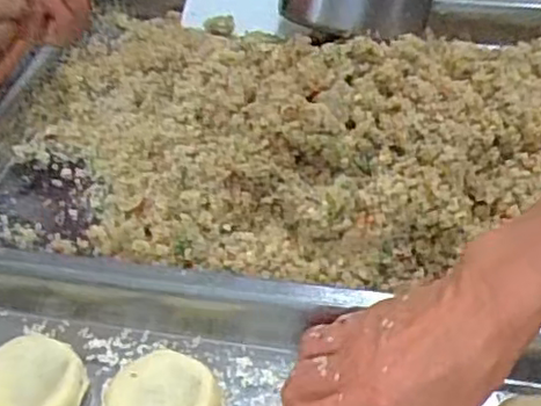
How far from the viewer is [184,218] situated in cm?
53.9

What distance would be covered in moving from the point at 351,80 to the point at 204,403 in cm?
26.1

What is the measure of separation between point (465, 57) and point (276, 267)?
223 mm

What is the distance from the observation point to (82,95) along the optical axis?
0.702 metres

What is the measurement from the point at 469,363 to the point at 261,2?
1.832 feet

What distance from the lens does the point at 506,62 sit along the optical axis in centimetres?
65.7

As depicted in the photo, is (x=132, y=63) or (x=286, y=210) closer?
(x=286, y=210)

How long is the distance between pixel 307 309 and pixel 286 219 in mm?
110

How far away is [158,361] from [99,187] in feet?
0.781

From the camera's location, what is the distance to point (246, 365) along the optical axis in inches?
17.23

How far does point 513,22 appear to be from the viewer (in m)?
0.696

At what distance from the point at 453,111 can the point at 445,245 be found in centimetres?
10.0

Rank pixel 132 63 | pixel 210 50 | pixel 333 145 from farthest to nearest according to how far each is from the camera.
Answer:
pixel 132 63 > pixel 210 50 > pixel 333 145

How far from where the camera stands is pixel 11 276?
0.463m

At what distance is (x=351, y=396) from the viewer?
341 millimetres

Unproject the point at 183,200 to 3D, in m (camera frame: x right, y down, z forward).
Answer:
(-0.064, -0.002, 0.541)

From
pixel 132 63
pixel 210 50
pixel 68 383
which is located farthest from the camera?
pixel 132 63

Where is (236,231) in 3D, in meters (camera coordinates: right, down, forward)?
(-0.024, 0.021, 0.528)

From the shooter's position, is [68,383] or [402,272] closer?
[68,383]

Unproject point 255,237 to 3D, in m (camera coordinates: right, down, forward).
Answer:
(-0.011, 0.025, 0.526)

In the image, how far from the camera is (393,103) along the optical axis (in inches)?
20.84

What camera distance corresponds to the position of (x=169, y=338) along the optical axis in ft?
1.481

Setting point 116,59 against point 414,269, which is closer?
point 414,269
